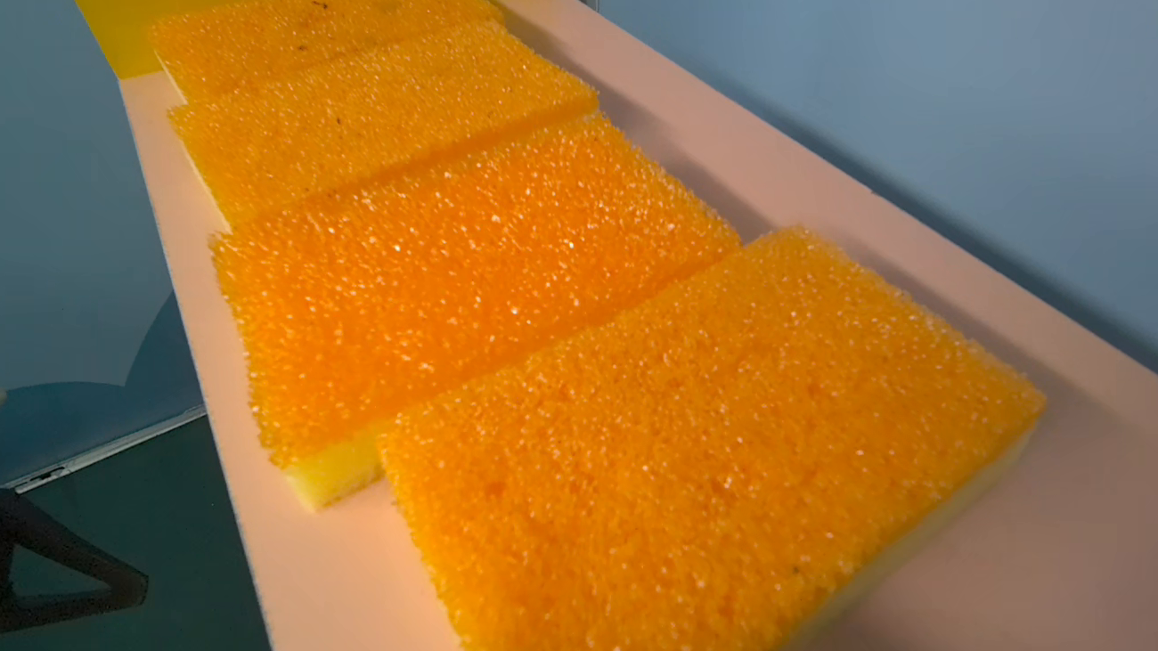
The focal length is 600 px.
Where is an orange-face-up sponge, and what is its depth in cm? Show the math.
Pixel: (654, 493)
Edge pixels: (558, 344), (808, 626)
Size in pixels = √((808 - 558)² + (626 - 344)²) = 377 px
True size ≈ 6.6 cm
Depth = focal length · true size / size in pixels = 600 · 6.6 / 377 = 10.5 cm
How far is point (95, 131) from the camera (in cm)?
50.6
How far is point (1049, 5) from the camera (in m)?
0.306
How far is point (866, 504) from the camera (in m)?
0.104
